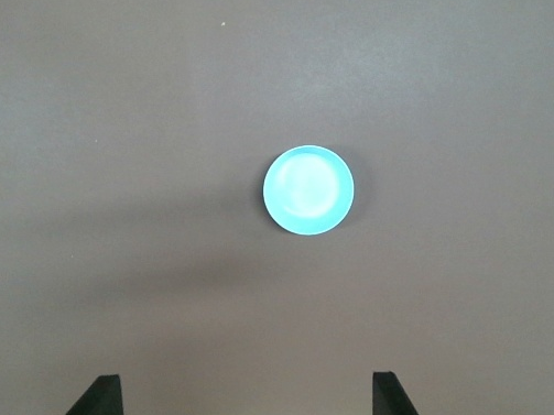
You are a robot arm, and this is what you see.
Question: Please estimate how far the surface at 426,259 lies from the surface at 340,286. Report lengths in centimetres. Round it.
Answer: Approx. 13cm.

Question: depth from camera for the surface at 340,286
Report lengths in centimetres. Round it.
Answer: Approx. 64cm.

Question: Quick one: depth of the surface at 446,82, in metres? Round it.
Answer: Approx. 0.58m.

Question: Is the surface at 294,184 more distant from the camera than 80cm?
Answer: No.

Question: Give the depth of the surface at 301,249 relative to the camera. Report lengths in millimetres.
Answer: Approx. 625mm.

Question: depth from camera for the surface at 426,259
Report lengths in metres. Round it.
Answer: Approx. 0.63m.

